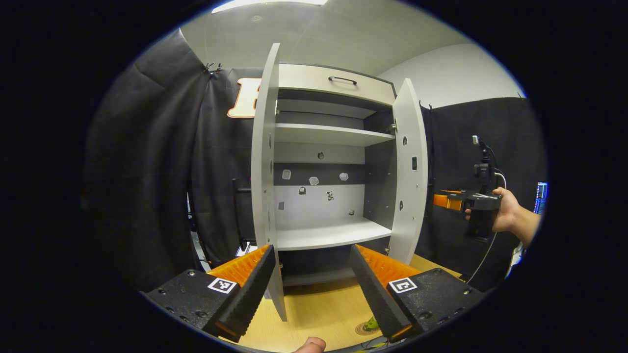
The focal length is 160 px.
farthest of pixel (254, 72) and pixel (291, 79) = pixel (254, 72)
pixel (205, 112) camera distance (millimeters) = 603
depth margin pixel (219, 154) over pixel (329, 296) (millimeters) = 155
